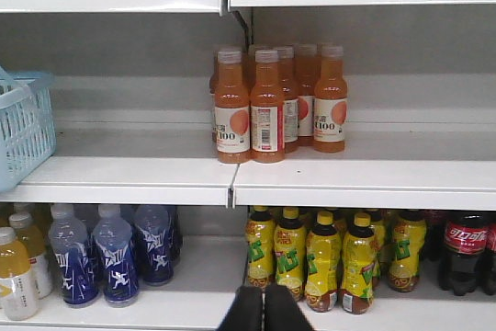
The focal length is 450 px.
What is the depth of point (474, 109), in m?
0.992
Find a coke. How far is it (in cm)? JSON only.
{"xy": [466, 231], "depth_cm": 88.8}
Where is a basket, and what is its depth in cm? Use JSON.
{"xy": [12, 137], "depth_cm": 72.4}
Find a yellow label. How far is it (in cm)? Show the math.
Location: (259, 231)
Endpoints: (248, 253), (272, 253)
Size in pixels = 272 - 248 = 24 px
Physical size: about 4.9 cm
Distance from the camera = focal length * physical size / size in pixels = 450 * 4.9 / 24 = 91.9 cm
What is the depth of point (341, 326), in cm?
86.6
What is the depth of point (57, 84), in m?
1.041
